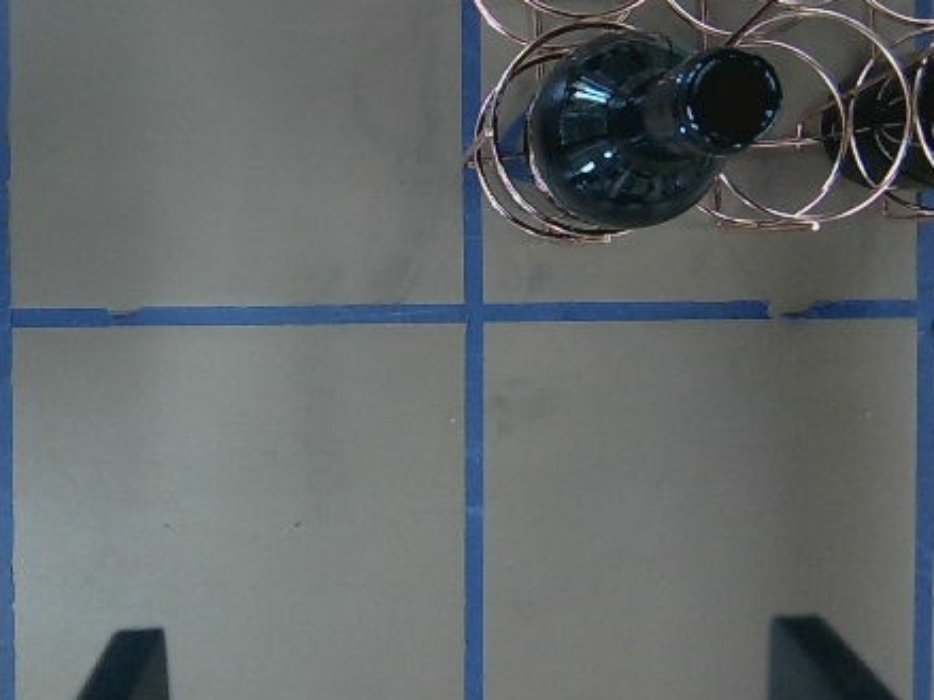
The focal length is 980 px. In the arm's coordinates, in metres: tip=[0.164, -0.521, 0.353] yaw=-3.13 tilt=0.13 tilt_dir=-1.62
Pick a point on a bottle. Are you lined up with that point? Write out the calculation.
Bottle: pixel (654, 96)
Spot straight below the gripper: (409, 419)
Error right in the image ≈ 0.068 m
Error up in the image ≈ 0.116 m
Image right, in the arm's axes = (cos(yaw), sin(yaw)) = (cos(-3.13), sin(-3.13)) = (-1.000, -0.012)
Image up, in the arm's axes = (-sin(yaw), cos(yaw)) = (0.012, -1.000)
Move = error right × image right + error up × image up = 0.068 × (-1.000, -0.012) + 0.116 × (0.012, -1.000) = (-0.067, -0.117) m
Target = tip + move = (0.164, -0.521) + (-0.067, -0.117) = (0.097, -0.638) m
Length of the move = √((-0.067)² + (-0.117)²) = 0.135 m
Lined up (within 0.02 m)? 0.135 ≥ 0.02, so no
